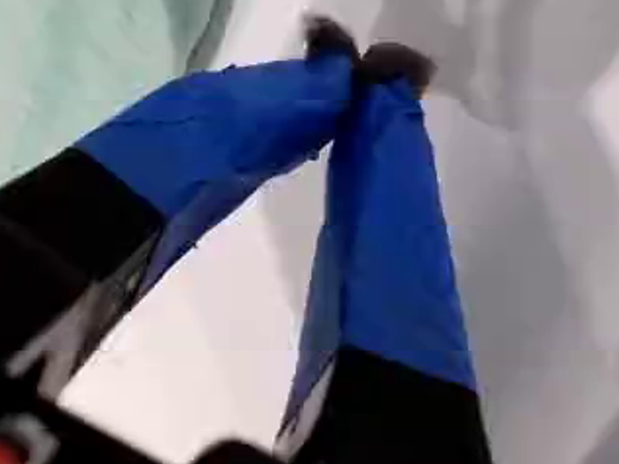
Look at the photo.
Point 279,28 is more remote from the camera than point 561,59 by 3 cm.
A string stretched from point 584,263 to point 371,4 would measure 6 cm.
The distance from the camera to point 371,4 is 17 cm.
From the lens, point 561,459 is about 17 cm away.
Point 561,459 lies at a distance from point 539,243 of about 4 cm.
